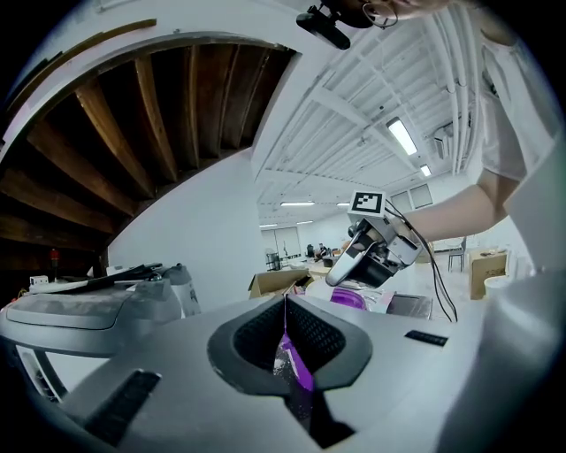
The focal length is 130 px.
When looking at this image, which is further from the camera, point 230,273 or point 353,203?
point 230,273

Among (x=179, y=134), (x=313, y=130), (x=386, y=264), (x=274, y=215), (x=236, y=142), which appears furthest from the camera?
(x=274, y=215)

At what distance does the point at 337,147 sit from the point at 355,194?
7.946ft

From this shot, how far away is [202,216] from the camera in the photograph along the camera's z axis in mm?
1316

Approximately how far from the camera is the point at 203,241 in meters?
1.289

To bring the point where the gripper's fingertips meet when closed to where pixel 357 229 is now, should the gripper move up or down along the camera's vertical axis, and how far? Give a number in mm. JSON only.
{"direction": "up", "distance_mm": 49}

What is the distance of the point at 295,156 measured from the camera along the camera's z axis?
7.303 ft

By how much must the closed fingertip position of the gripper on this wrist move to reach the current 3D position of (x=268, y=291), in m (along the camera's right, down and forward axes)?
(-0.122, 0.495, 0.955)

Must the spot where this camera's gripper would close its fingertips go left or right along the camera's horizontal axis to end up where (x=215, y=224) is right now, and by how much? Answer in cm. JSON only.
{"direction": "left", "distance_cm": 74.3}

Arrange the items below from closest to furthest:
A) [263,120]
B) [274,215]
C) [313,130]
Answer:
[263,120] < [313,130] < [274,215]

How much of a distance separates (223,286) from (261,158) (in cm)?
173.4

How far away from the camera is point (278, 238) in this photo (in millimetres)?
5364

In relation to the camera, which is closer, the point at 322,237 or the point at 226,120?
the point at 226,120

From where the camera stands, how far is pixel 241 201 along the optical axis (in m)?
1.594

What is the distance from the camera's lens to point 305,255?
580.6 centimetres

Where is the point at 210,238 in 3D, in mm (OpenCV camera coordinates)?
(-766, 121, 1336)

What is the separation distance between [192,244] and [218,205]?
1.696 ft

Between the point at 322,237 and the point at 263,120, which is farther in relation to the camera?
the point at 322,237

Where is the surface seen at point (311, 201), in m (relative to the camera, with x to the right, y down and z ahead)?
(1.026, -0.893, 4.448)

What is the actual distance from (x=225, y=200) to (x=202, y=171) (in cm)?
44.8

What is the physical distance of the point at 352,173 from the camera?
10.152 ft

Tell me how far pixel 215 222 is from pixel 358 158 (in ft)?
9.680

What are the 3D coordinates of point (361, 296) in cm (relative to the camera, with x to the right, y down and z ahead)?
(15.6, 13.7, 22.1)

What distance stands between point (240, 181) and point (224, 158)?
1.164 ft

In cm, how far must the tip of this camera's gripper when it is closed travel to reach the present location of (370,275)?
18.2

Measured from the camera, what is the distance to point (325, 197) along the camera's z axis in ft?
14.466

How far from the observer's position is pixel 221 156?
4.651 feet
